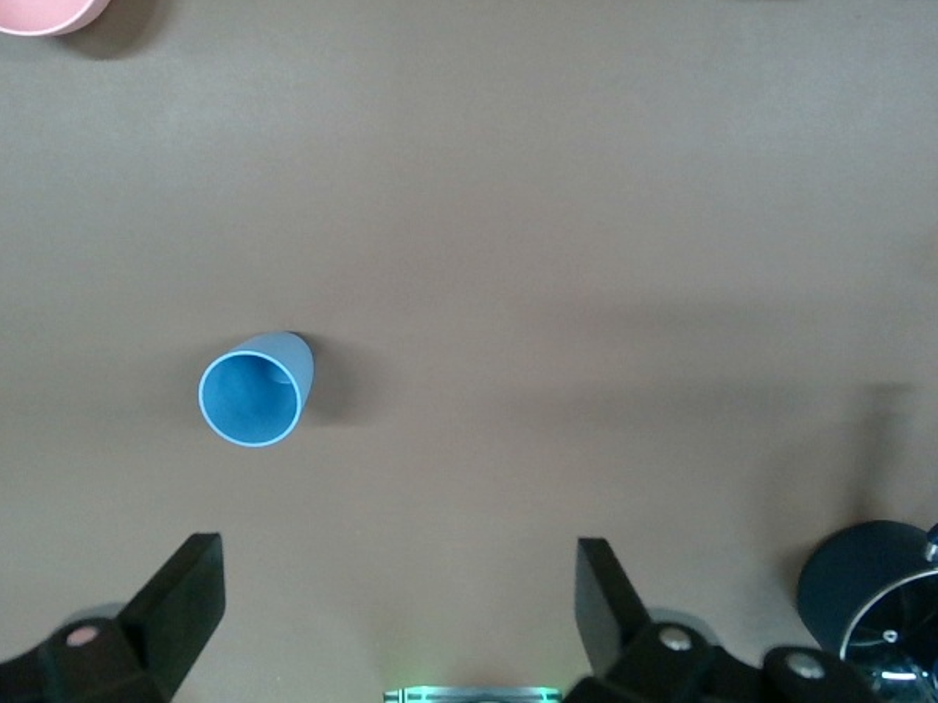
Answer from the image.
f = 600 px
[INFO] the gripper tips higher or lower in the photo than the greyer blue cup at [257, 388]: lower
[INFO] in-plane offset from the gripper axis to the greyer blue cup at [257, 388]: 15 centimetres left, 3 centimetres down
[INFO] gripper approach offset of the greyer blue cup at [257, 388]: 38 centimetres
